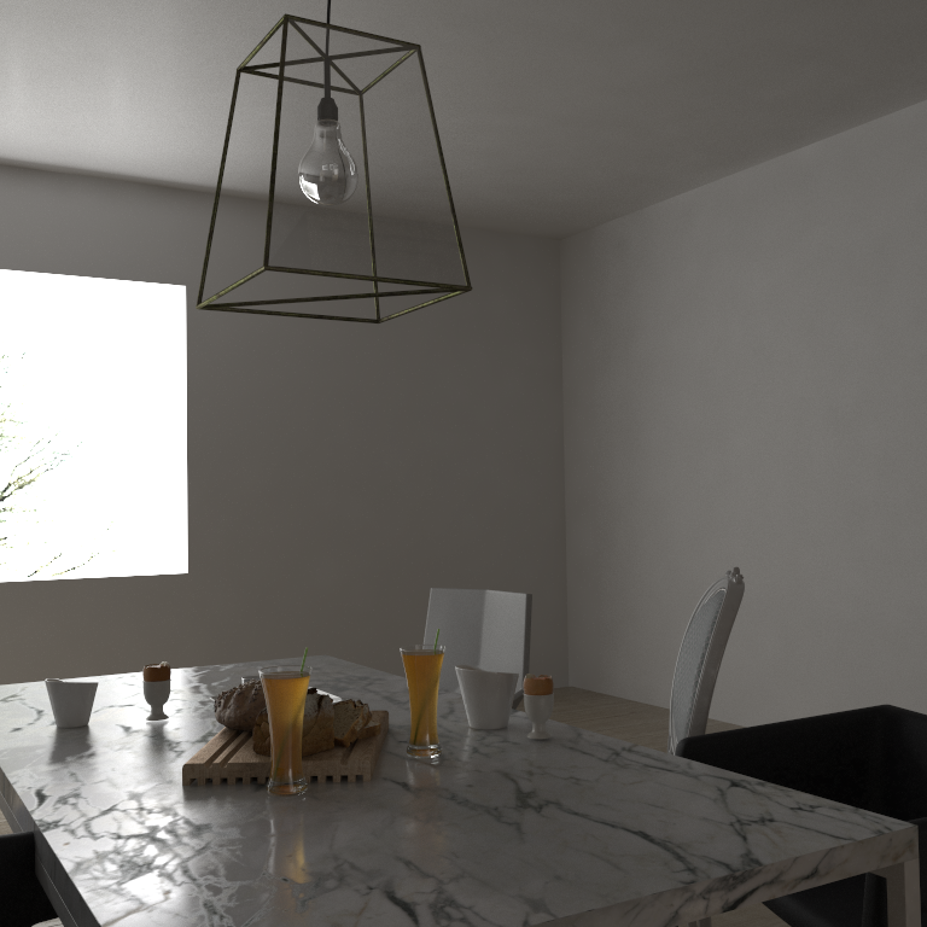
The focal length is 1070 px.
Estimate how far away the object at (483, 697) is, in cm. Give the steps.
Opposite edges: (480, 668), (480, 730)
Physical size: about 10.8 cm
Size in the image = 730 - 668 = 62 px
Depth = focal length * physical size / size in the image = 1070 * 10.8 / 62 = 186.4 cm
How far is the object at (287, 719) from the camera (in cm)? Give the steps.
Opposite edges: (283, 667), (292, 794)
Physical size: about 17.1 cm
Size in the image = sqrt((292 - 283)^2 + (794 - 667)^2) = 127 px
Depth = focal length * physical size / size in the image = 1070 * 17.1 / 127 = 144.1 cm
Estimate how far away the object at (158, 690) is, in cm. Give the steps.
Opposite edges: (156, 664), (156, 720)
Physical size: about 10.1 cm
Size in the image = 720 - 664 = 56 px
Depth = focal length * physical size / size in the image = 1070 * 10.1 / 56 = 193.0 cm
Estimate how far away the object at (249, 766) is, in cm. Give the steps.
Opposite edges: (183, 765), (384, 743)
Physical size: about 31.5 cm
Size in the image = sqrt((384 - 183)^2 + (765 - 743)^2) = 202 px
Depth = focal length * physical size / size in the image = 1070 * 31.5 / 202 = 166.9 cm
